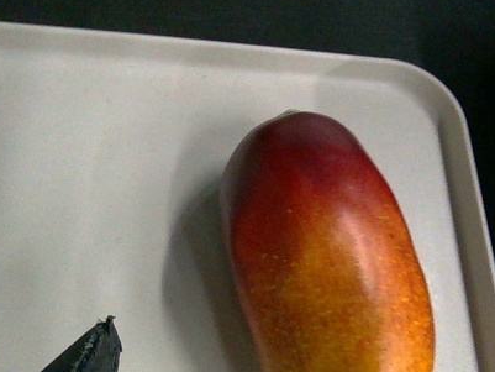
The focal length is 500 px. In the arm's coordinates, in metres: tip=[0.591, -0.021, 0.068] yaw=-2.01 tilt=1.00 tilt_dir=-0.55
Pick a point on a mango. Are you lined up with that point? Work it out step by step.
Mango: at (330, 291)
Where the gripper would land if it went straight down: (281, 363)
Offset right in the image ≈ 0.011 m
Offset up in the image ≈ 0.016 m
Image right, in the arm's axes = (cos(yaw), sin(yaw)) = (cos(-2.01), sin(-2.01)) = (-0.425, -0.905)
Image up, in the arm's axes = (-sin(yaw), cos(yaw)) = (0.905, -0.425)
Move = offset right · image right + offset up · image up = 0.011 · (-0.425, -0.905) + 0.016 · (0.905, -0.425) = (0.010, -0.017) m
Target = tip + move = (0.591, -0.021) + (0.010, -0.017) = (0.601, -0.038) m
Distance to move = √(0.010² + (-0.017)²) = 0.01972 m
Lined up (within 0.02 m)? 0.01972 < 0.02, so yes
